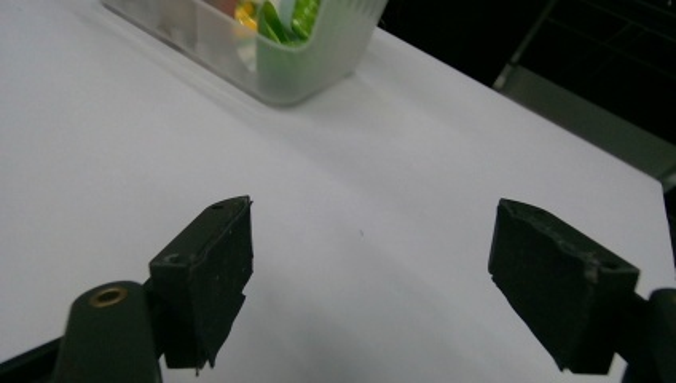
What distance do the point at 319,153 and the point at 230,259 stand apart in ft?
0.543

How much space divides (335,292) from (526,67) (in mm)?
1636

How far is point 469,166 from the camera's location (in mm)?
280

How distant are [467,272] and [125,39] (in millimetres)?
308

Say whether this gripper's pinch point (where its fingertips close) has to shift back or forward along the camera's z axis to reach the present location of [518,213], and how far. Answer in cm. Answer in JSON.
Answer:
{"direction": "back", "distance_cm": 2.5}

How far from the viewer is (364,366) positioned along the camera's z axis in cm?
14.9

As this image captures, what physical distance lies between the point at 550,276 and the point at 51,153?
230 mm

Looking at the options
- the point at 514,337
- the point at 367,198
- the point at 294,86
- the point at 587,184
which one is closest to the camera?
the point at 514,337

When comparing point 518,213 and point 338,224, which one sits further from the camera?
point 338,224

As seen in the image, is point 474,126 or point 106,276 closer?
point 106,276

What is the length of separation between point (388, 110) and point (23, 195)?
0.252 meters

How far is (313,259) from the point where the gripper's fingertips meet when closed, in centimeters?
7.6

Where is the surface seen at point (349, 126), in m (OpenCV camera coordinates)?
(0.010, -0.051, 0.274)

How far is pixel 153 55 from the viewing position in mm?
271

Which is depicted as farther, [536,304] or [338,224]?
[338,224]

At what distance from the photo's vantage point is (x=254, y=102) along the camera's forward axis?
26.1cm

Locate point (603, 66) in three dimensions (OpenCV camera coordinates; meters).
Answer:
(1.043, -0.491, 1.349)

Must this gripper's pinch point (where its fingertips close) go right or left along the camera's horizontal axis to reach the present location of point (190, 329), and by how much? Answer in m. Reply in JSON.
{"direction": "left", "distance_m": 0.037}

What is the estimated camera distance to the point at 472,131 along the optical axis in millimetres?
323

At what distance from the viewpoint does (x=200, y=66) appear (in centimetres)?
27.6

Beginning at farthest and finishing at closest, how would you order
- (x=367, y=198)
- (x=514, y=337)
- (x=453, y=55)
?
(x=453, y=55), (x=367, y=198), (x=514, y=337)

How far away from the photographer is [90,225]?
0.528 feet

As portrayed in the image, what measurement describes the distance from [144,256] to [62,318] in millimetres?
36

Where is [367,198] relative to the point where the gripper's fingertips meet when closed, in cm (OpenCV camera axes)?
(1.0, -0.2, 11.0)

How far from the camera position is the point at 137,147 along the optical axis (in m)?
0.202

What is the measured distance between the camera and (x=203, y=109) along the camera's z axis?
0.241m

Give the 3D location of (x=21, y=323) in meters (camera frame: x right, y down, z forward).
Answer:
(-0.117, 0.049, 0.127)
